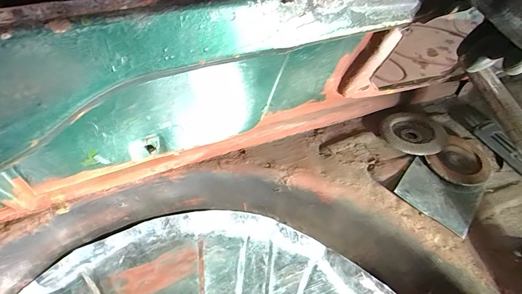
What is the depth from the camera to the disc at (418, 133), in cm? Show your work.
Edge pixels: (379, 125), (446, 142)
Real size across the view ≈ 9.6 cm
Size in the image = sqrt((446 - 379)^2 + (142 - 125)^2) = 69 px
Focal length ≈ 320 px
Depth = focal length * real size / size in the image = 320 * 9.6 / 69 = 44.5 cm
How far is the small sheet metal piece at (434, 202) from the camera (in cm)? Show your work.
Edge pixels: (400, 179), (476, 212)
Real size across the view ≈ 10.2 cm
Size in the image = sqrt((476 - 400)^2 + (212 - 179)^2) = 83 px
Depth = focal length * real size / size in the image = 320 * 10.2 / 83 = 39.3 cm
